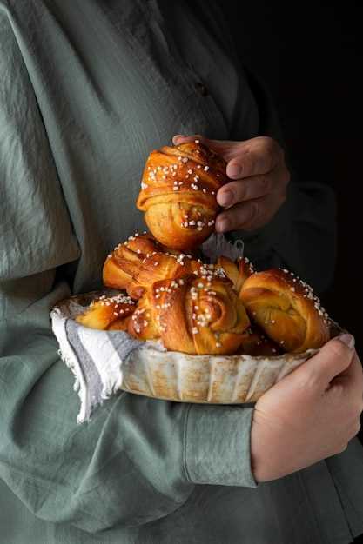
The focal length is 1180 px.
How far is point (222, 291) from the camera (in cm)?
106.0
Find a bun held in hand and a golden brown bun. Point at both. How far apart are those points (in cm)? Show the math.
Bun held in hand: pixel (181, 194), depth ≈ 111.8 cm
Golden brown bun: pixel (192, 315), depth ≈ 105.0 cm
Difference in the image plane ≈ 11.4 cm
Depth difference = 111.8 - 105.0 = 6.8 cm
Straight-line distance = √(difference in the image plane² + depth difference²) = √(11.4² + 6.8²) = 13.3 cm
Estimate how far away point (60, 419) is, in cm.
117.0
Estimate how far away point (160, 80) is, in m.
1.274
